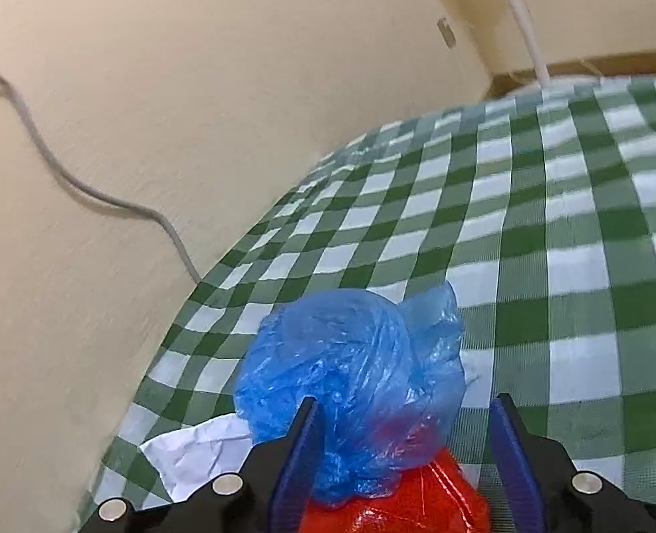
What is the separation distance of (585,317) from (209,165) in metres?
0.400

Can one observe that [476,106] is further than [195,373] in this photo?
Yes

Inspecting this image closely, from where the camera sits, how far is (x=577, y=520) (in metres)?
0.056

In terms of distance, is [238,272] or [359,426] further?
[238,272]

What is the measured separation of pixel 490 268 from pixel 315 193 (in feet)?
0.903

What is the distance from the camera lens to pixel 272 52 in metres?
0.519

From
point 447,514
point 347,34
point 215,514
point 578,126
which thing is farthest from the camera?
point 347,34

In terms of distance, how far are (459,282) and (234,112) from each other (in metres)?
0.369

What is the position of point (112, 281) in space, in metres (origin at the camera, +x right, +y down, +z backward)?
(-0.204, 0.009, -0.347)

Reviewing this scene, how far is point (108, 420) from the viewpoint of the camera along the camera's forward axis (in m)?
0.322

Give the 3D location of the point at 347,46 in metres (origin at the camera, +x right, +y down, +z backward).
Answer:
(0.018, -0.390, -0.652)

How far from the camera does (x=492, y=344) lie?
0.589 feet

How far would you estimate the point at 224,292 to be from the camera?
1.249 feet

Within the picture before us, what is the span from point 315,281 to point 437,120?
0.235m

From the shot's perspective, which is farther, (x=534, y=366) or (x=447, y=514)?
(x=534, y=366)

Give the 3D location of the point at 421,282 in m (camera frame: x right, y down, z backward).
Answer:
(0.056, 0.009, -0.244)

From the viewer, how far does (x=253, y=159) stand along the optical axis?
0.489m

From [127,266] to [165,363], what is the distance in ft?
0.345

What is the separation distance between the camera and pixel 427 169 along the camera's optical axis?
36.9cm

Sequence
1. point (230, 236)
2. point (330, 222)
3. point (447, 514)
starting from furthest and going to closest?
point (230, 236)
point (330, 222)
point (447, 514)

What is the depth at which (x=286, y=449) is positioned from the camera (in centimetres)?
9.3

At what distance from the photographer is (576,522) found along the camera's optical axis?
0.183ft

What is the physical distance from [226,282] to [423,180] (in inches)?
8.21
